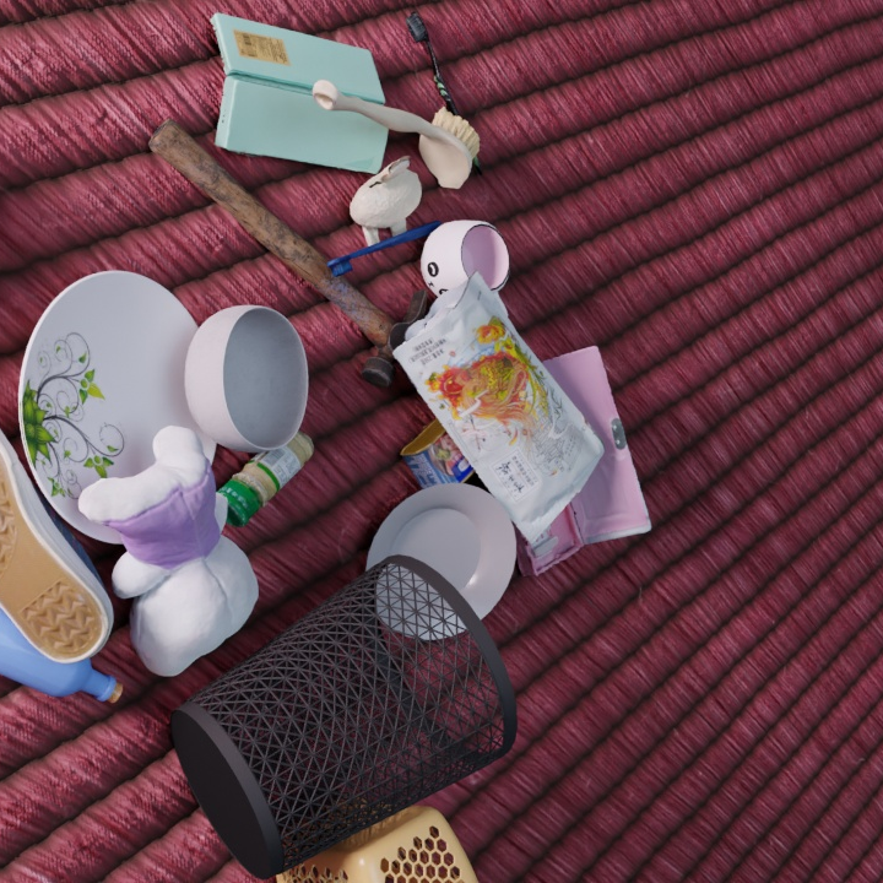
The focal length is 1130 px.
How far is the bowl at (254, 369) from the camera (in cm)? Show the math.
Edge pixels: (245, 304), (245, 452)
True size ≈ 13.4 cm
Size in the image = 452 - 304 = 148 px
Depth = focal length × true size / size in the image = 1130 × 13.4 / 148 = 102.3 cm
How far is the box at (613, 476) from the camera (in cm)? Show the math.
Edge pixels: (573, 351), (573, 554)
True size ≈ 23.4 cm
Size in the image = 554 - 351 = 203 px
Depth = focal length × true size / size in the image = 1130 × 23.4 / 203 = 130.3 cm
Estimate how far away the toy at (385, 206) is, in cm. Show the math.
Edge pixels: (353, 221), (421, 184)
True size ≈ 7.9 cm
Size in the image = √((421 - 353)² + (221 - 184)²) = 77 px
Depth = focal length × true size / size in the image = 1130 × 7.9 / 77 = 115.9 cm
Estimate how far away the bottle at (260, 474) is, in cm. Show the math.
Edge pixels: (226, 522), (311, 439)
True size ≈ 11.2 cm
Size in the image = √((311 - 226)² + (522 - 439)²) = 119 px
Depth = focal length × true size / size in the image = 1130 × 11.2 / 119 = 106.4 cm
